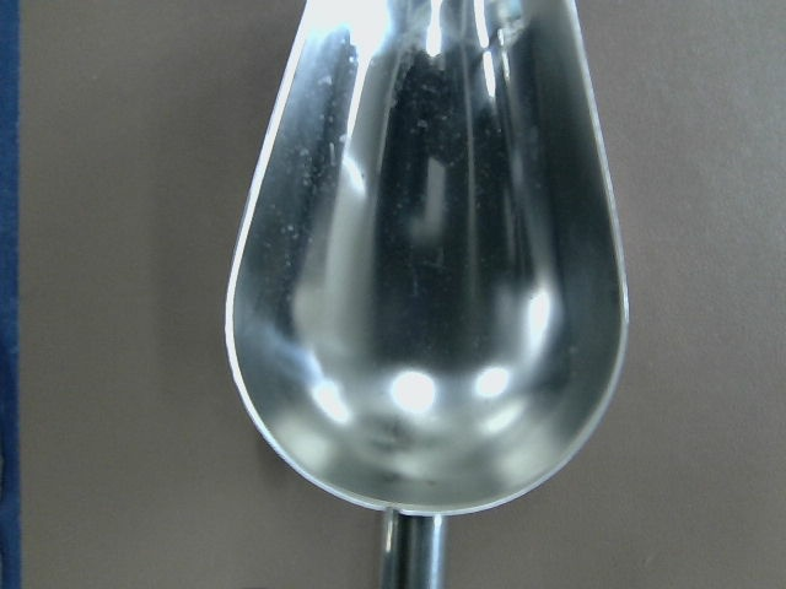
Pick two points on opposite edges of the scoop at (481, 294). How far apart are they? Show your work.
True span ≈ 10.6 cm
Opposite edges: (229, 294), (625, 294)
Apparent span = 625 - 229 = 396 px
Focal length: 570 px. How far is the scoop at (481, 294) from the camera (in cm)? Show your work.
Distance from the camera = focal length · true span / apparent span = 570 · 10.6 / 396 = 15.3 cm
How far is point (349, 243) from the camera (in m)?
0.170
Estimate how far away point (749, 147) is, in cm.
17.5
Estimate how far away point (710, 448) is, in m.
0.181
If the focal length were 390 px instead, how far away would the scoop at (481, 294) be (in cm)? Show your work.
Distance from the camera = focal length · true span / apparent span = 390 · 10.6 / 396 = 10.4 cm
